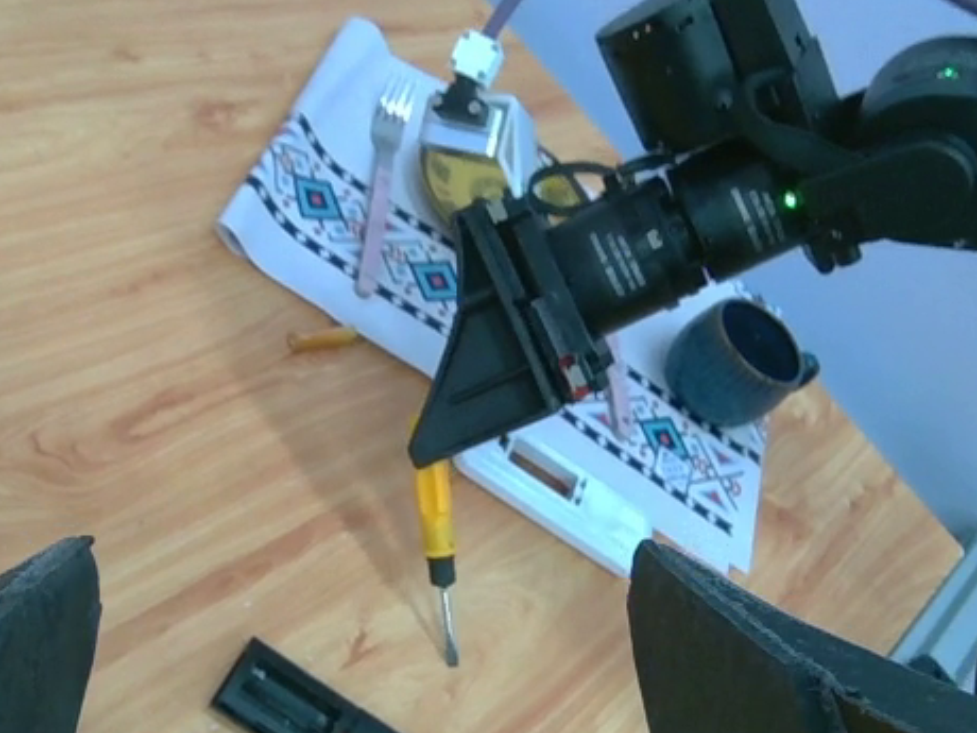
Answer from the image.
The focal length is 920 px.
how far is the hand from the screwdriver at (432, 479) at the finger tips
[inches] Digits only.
12

